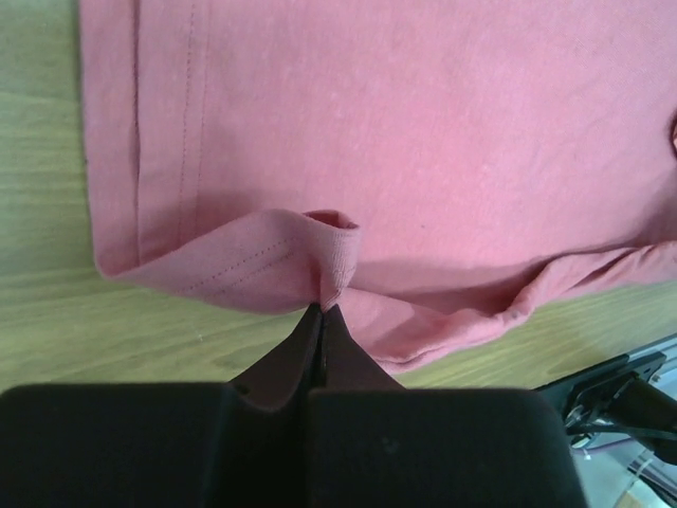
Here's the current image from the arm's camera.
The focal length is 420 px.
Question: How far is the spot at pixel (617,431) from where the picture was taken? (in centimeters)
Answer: 46.2 cm

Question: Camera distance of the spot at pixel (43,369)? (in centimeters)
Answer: 15.4 cm

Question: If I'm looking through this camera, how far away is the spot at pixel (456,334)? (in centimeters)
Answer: 23.8 cm

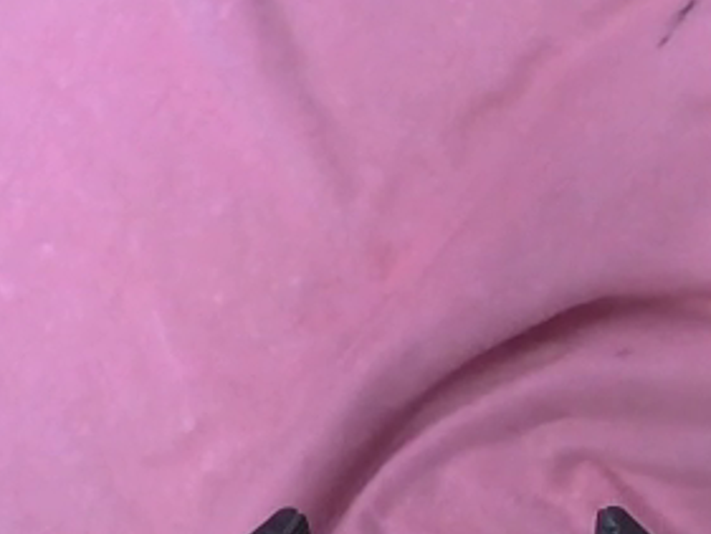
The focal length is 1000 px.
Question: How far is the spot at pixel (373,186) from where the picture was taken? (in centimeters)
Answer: 24.1 cm

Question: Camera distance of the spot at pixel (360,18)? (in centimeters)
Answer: 24.2 cm

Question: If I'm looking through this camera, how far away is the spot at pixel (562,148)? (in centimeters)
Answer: 22.6 cm

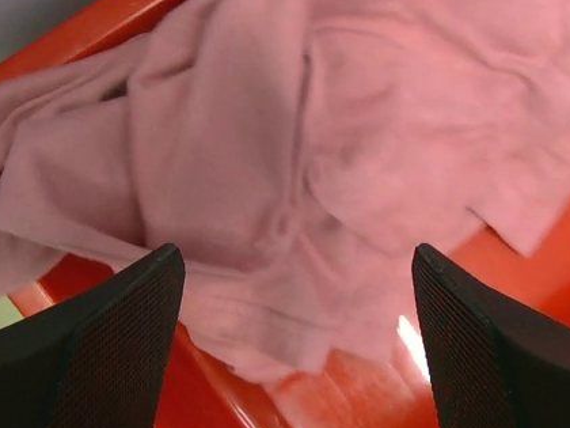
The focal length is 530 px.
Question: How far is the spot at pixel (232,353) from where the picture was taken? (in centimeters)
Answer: 24.0 cm

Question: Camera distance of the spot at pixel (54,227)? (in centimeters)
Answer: 16.0 cm

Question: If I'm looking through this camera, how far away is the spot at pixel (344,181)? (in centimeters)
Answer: 20.8 cm

